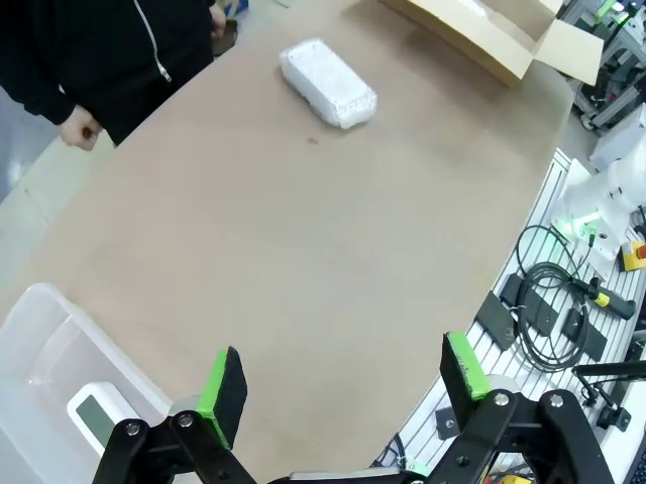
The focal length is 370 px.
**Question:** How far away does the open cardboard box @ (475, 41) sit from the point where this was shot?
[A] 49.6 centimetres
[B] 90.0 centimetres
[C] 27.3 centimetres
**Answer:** [A] 49.6 centimetres

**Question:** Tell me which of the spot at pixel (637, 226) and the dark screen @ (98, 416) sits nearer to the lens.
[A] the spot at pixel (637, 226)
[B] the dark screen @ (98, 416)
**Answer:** [B] the dark screen @ (98, 416)

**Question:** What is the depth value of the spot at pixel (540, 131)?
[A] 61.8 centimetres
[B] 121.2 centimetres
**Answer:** [A] 61.8 centimetres

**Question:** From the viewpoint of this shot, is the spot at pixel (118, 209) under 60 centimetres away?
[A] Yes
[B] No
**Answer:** [A] Yes

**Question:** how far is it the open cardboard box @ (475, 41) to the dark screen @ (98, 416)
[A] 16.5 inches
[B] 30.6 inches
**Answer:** [B] 30.6 inches

